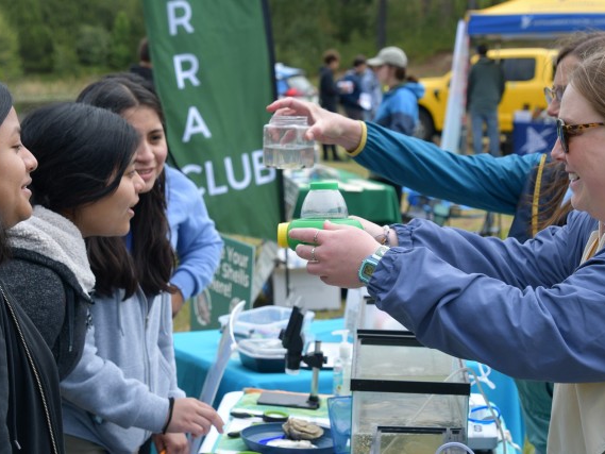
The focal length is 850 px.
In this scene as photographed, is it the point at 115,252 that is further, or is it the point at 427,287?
the point at 115,252

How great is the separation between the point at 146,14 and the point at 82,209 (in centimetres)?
297

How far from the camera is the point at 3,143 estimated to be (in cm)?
179

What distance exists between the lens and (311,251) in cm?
168

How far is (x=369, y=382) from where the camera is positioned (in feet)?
7.09

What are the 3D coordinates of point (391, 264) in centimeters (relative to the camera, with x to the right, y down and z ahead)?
(16, 7, 154)

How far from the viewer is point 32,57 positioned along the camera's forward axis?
4149 centimetres

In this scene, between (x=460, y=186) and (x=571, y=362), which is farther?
(x=460, y=186)

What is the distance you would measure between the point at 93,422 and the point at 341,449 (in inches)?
29.4

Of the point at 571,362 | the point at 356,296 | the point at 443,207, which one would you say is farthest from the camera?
the point at 443,207

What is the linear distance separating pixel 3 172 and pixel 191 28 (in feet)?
11.7

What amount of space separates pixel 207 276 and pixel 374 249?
2345 millimetres

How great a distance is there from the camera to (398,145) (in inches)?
109

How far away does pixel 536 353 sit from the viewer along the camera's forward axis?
1466 millimetres

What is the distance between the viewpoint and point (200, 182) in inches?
211

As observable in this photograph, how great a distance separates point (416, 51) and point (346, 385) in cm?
3579

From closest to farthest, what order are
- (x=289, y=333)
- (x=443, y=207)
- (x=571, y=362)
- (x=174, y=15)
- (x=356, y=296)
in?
(x=571, y=362), (x=289, y=333), (x=356, y=296), (x=174, y=15), (x=443, y=207)

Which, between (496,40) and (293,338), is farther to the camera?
(496,40)

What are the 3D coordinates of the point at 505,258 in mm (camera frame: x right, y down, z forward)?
(485, 76, 2031)

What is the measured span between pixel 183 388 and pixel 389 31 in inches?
1568

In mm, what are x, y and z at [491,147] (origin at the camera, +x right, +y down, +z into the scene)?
(3355, -1413, 15090)

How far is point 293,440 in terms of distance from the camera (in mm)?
2723

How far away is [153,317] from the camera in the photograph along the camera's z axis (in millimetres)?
2755
